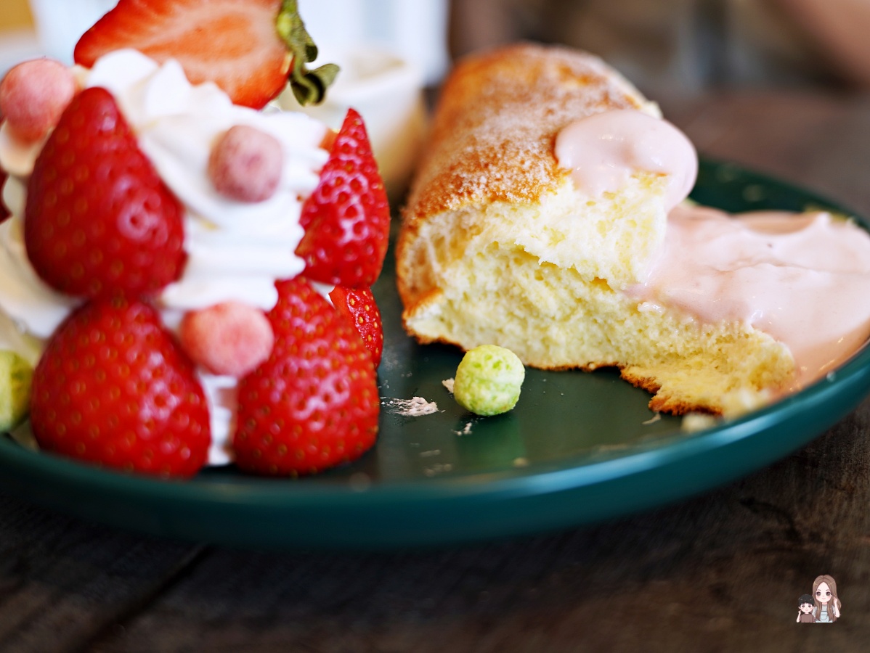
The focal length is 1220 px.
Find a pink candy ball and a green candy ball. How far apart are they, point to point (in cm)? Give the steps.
Pink candy ball: pixel (227, 337), depth: about 21.0 cm
Green candy ball: pixel (488, 380), depth: about 24.2 cm
Offset across the image: about 4.7 cm
Depth offset = 24.2 - 21.0 = 3.2 cm
Total distance = sqrt(offset across the image^2 + depth offset^2) = sqrt(4.7^2 + 3.2^2) = 5.7 cm
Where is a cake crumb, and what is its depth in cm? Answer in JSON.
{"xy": [409, 406], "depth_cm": 24.9}
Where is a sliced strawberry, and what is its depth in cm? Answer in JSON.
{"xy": [101, 208], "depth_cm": 20.5}
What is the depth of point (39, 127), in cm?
21.7
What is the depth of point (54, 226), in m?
0.208
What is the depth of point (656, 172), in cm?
27.5
